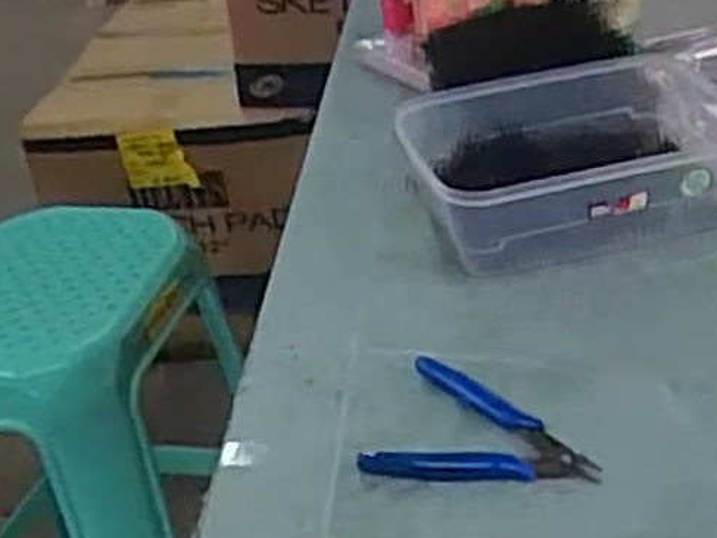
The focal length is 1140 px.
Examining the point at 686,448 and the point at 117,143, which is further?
the point at 117,143

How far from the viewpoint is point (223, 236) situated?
2001 millimetres

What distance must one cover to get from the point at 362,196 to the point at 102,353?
466mm

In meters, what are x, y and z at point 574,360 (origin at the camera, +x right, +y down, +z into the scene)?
(0.134, 0.057, 0.708)

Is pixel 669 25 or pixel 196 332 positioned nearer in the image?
pixel 669 25

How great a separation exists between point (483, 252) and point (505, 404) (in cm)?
14.0

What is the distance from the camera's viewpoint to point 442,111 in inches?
34.23

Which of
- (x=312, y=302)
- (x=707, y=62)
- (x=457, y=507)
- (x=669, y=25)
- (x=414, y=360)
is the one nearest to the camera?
(x=457, y=507)

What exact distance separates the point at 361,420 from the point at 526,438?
100mm

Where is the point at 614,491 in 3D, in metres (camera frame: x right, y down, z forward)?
(0.132, 0.114, 0.594)

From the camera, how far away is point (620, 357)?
2.309ft

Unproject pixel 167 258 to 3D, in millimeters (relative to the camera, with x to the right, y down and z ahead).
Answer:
(-217, -14, 1341)

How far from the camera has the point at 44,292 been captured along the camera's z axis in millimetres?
1332

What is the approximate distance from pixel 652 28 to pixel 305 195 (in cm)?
49.7

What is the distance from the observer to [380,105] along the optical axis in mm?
1019

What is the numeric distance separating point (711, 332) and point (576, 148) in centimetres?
23.5

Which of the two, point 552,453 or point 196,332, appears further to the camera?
point 196,332

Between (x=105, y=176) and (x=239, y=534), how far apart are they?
1484 mm

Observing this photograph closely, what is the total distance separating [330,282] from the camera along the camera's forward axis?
0.805 meters

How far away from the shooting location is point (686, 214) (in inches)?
30.81

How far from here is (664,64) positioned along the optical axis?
933mm

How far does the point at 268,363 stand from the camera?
736 mm

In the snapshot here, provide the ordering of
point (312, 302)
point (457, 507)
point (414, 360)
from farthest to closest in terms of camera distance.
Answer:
point (312, 302)
point (414, 360)
point (457, 507)
